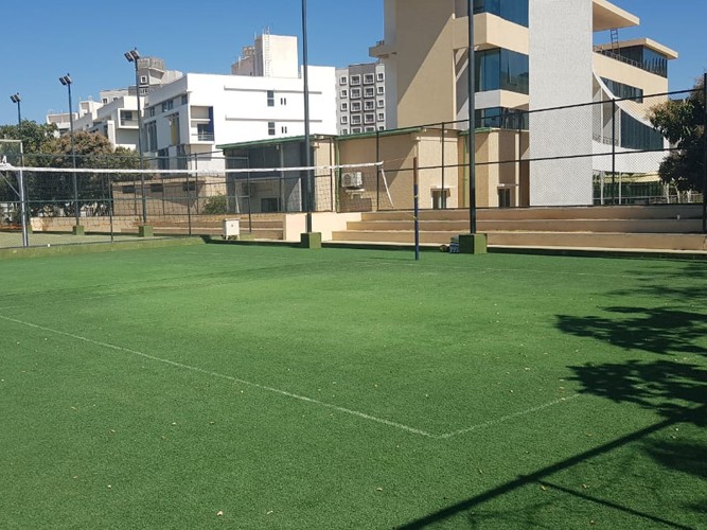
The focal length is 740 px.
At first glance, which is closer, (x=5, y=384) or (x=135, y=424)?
(x=135, y=424)

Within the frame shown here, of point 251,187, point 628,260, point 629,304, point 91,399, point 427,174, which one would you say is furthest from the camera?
point 251,187

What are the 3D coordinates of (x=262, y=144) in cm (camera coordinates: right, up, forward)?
(-453, 598, 3683)

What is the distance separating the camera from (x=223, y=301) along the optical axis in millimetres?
11302

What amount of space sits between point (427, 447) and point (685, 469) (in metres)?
1.44

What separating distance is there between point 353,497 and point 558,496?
3.42ft

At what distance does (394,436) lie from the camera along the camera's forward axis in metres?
4.79

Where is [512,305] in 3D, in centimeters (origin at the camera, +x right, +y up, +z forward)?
(215, -55, 1011)

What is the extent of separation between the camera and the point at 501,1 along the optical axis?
3770 cm

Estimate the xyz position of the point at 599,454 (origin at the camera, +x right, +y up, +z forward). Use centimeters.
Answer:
(144, -111, 437)

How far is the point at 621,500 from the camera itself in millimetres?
3722

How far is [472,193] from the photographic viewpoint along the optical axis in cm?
1881

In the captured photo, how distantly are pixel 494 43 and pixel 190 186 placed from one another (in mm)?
16880

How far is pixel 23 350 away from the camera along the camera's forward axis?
7876 mm

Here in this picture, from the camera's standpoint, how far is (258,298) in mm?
11569

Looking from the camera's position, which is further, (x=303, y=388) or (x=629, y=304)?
(x=629, y=304)

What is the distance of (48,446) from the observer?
4716 mm

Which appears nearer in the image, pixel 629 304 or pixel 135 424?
pixel 135 424

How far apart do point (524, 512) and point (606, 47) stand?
2159 inches

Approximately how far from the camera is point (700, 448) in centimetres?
440

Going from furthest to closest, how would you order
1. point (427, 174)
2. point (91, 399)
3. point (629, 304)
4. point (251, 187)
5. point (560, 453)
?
point (251, 187) → point (427, 174) → point (629, 304) → point (91, 399) → point (560, 453)

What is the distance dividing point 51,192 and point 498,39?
76.3 ft

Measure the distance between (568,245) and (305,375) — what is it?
14040 mm
